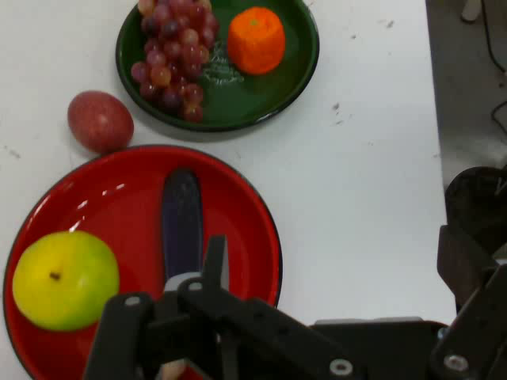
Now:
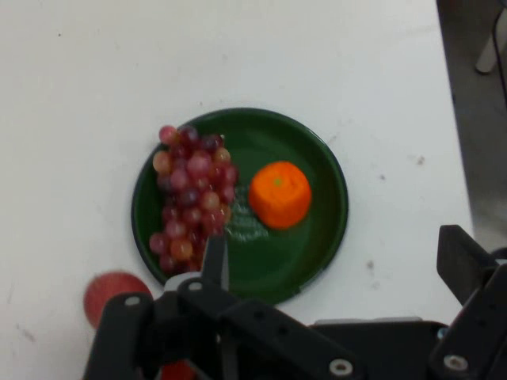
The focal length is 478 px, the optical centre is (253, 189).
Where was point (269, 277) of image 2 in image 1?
[242, 114]
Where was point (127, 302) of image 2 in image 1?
on the gripper
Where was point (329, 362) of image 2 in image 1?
on the gripper
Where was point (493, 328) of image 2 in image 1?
on the gripper
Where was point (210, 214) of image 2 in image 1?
[189, 47]
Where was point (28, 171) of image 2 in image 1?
[22, 21]
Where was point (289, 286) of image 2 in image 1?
[259, 116]
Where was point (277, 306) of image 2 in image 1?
[248, 137]
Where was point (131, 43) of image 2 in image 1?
out of view
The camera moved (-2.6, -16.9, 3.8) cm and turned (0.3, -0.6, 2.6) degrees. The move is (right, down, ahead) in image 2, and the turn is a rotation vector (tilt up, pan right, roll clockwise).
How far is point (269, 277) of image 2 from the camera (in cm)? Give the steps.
Match in image 1: (242, 114)
Lens distortion: small
Corrected for the turn = (242, 114) rotated by (-0.3, 0.6, -2.6) degrees = (244, 117)
Parallax in y = 117 − 277 = -160 px
Pixels from centre = 117 − 189 = -72 px
Depth = (focal length × move down − pixels from centre × move ahead) ÷ parallax = (478 × (-16.9) − (-72) × 3.8) ÷ (-160) = (-8078.2 − (-273.6)) ÷ (-160) = -7804.6 ÷ (-160) = 48.8 cm
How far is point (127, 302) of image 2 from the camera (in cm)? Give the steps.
Match in image 1: it moves with the camera, so can't triangulate
Depth by eye ≈ 12.8 cm
